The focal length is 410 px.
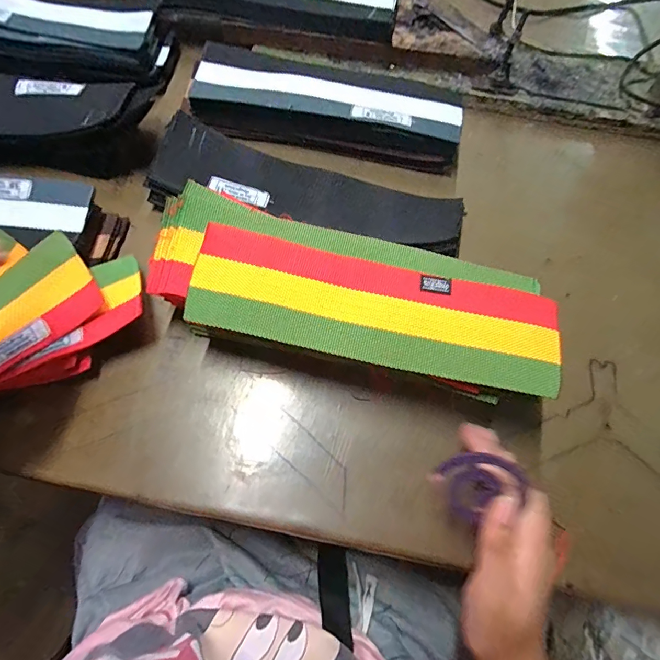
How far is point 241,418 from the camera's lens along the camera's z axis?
35.2 centimetres

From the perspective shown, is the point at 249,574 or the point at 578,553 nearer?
the point at 578,553

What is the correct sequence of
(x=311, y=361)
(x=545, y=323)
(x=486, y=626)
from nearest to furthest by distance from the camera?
(x=486, y=626) < (x=545, y=323) < (x=311, y=361)

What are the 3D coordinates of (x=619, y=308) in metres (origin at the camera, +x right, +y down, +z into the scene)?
(0.286, -0.021, 0.405)

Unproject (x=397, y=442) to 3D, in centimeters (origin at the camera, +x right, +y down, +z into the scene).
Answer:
(5.8, 9.6, 35.2)

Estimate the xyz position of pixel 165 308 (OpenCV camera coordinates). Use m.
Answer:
(-0.152, -0.020, 0.380)

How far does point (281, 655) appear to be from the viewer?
1.076 feet

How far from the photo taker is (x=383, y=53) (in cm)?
47.4

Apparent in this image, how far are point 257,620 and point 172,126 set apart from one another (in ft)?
1.493

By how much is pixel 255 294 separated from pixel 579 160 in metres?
0.408

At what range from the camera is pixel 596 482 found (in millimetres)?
349

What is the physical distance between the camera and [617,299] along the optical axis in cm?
40.8

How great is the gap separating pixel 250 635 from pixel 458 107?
536 millimetres

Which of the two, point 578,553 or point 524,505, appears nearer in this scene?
point 524,505

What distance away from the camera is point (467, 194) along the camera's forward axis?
44.3cm

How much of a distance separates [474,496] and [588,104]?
0.468 m

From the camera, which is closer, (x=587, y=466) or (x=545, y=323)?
(x=545, y=323)

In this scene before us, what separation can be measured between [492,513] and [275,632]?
21.9cm

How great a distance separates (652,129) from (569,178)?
12.4 centimetres

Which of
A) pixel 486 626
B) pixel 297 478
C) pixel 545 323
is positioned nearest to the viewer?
pixel 486 626

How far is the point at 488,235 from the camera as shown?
1.409 feet

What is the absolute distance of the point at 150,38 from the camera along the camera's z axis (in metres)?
0.446

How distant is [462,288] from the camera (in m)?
0.314
